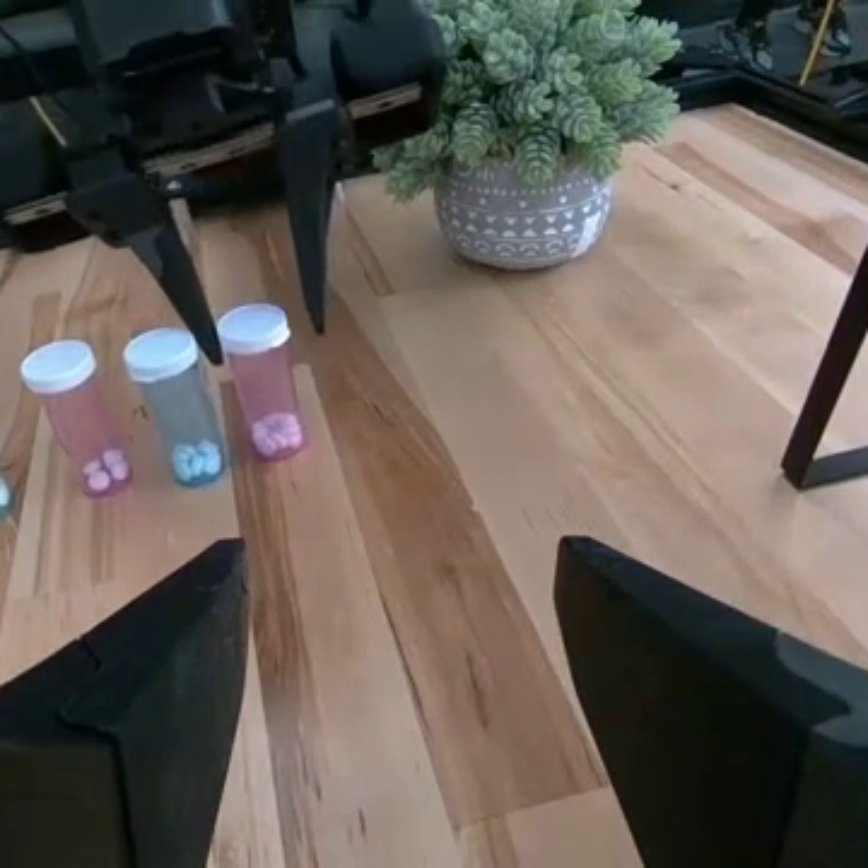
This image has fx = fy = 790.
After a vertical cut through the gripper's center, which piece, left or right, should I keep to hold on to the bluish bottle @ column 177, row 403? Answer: left
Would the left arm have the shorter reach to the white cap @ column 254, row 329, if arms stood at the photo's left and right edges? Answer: yes
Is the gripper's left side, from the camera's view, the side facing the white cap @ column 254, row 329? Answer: yes
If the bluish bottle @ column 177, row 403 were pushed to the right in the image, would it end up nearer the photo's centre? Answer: yes
